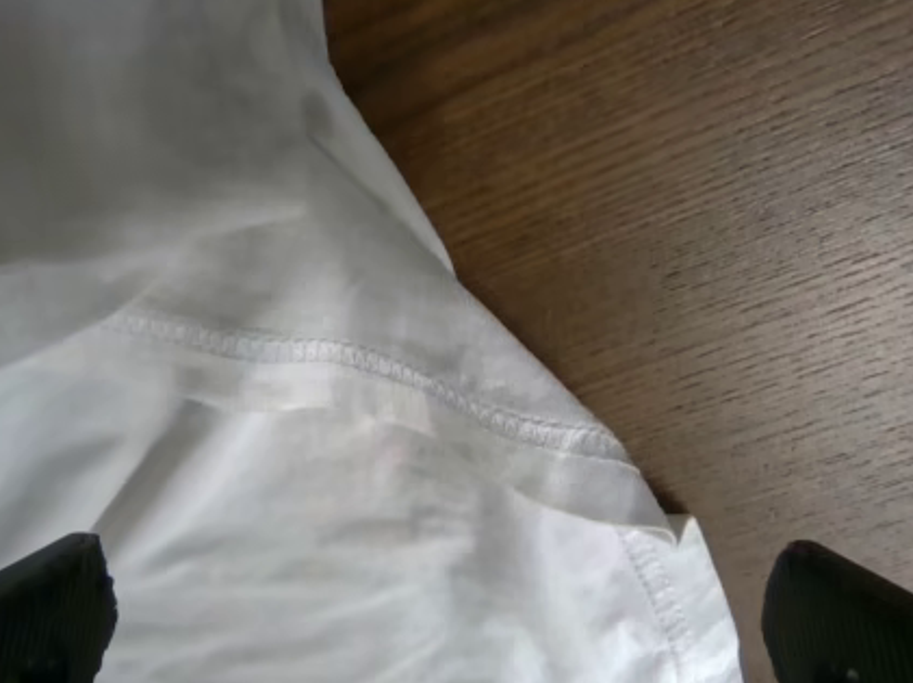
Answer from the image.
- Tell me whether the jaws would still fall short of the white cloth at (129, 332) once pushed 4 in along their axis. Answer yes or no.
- no
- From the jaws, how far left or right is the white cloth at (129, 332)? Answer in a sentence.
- The lateral offset of the white cloth at (129, 332) from the gripper fingertips is 7 cm left.
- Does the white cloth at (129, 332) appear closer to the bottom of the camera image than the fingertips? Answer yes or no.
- No.
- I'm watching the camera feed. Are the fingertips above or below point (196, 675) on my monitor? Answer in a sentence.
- The fingertips appear above point (196, 675) in the image.
